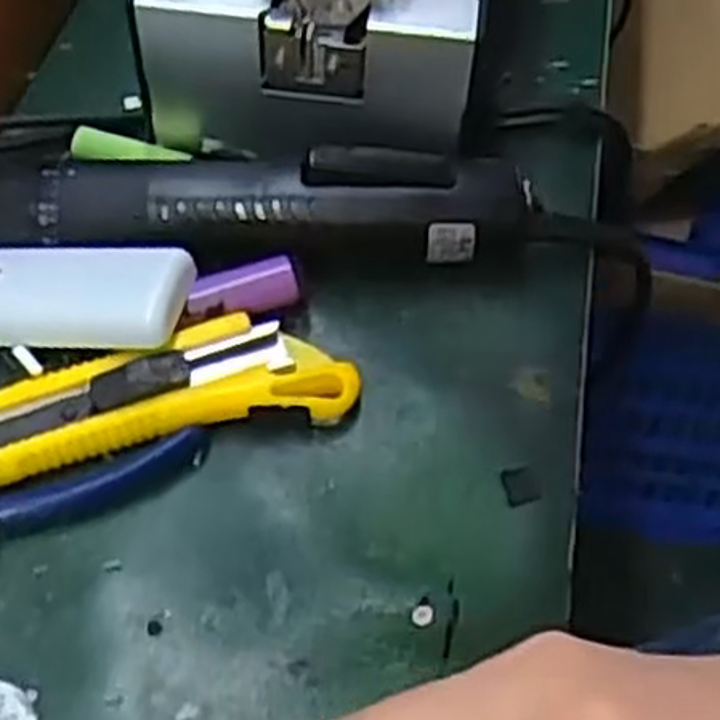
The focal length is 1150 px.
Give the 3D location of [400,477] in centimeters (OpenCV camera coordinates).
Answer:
(1.3, 3.8, 38.0)

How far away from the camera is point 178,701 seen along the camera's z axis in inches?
13.47

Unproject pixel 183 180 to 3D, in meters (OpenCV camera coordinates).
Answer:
(-0.064, -0.065, 0.407)

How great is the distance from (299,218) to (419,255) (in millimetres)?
47

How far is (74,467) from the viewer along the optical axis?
375 mm

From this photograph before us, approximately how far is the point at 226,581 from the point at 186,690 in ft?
0.111

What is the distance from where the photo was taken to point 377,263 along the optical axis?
0.418 metres

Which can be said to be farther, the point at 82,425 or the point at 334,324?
the point at 334,324

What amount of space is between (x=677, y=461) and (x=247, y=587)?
0.785m

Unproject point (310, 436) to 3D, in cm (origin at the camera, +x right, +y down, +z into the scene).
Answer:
(-1.7, 2.6, 39.1)

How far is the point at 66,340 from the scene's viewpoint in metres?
0.381

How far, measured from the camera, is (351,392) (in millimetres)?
387

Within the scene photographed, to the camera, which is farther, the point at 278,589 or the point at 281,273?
the point at 281,273

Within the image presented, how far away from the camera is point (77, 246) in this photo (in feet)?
1.326

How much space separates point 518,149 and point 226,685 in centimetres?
23.9

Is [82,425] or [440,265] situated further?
[440,265]

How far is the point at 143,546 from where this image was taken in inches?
14.41

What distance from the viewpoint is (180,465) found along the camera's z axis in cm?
38.3

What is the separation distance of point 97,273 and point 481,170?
14.1cm

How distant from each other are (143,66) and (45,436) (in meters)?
0.144

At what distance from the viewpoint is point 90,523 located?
37.1 centimetres
